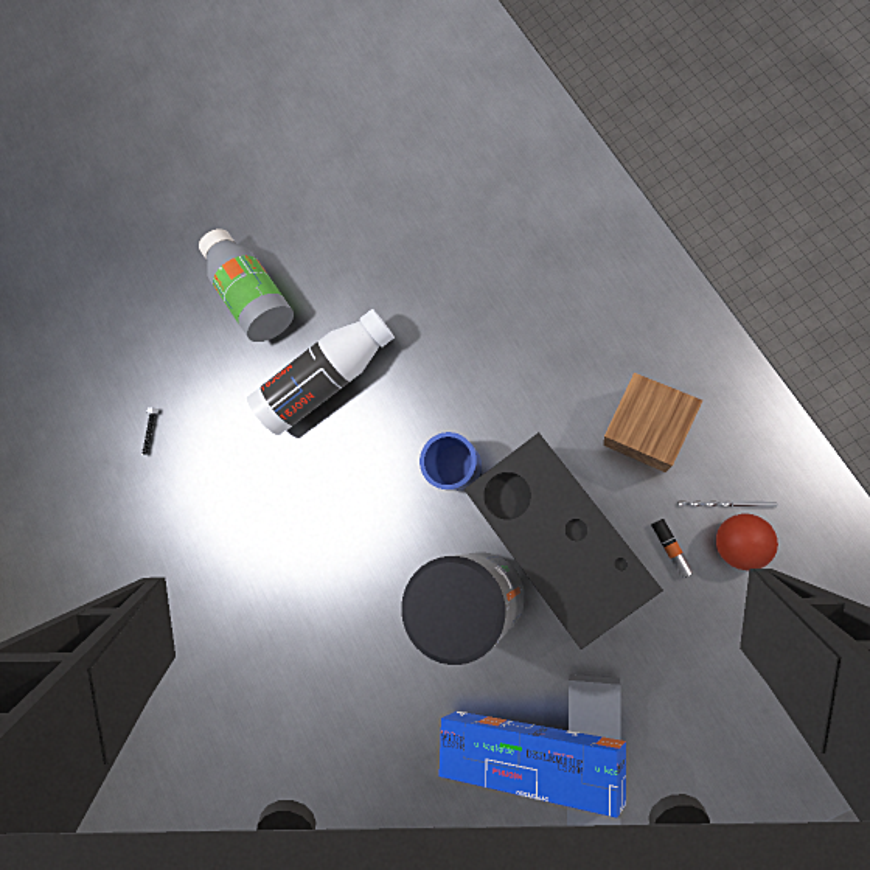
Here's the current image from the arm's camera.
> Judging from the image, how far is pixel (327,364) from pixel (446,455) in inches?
4.8 inches
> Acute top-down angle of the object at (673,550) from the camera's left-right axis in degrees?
64°
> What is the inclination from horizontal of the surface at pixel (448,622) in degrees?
0°
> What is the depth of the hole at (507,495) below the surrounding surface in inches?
0.5 inches
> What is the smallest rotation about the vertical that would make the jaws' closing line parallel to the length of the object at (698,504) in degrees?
2°
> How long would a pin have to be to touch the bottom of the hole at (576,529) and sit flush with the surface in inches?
0.2 inches
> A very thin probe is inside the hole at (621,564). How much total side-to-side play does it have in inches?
0.3 inches
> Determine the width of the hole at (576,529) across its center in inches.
0.6 inches
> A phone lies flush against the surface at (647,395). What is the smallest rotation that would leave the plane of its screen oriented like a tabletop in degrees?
0°
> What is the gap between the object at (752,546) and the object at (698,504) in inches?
0.4 inches
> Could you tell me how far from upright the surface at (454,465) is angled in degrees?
90°
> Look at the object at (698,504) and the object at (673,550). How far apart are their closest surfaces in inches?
0.6 inches
